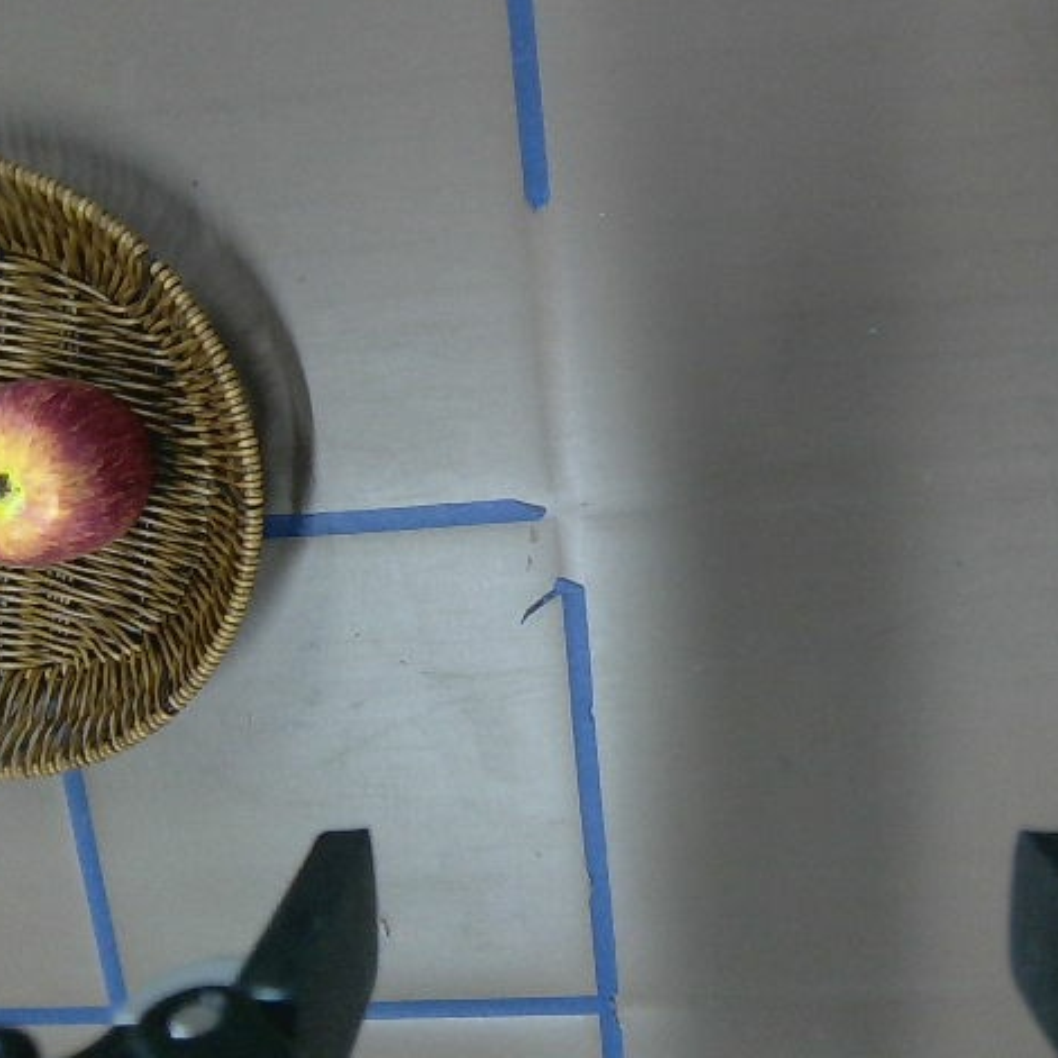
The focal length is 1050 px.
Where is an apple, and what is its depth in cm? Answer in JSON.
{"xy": [48, 472], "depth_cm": 37.1}
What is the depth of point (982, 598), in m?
0.431
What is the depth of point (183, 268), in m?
0.418
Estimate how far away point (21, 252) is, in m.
0.420
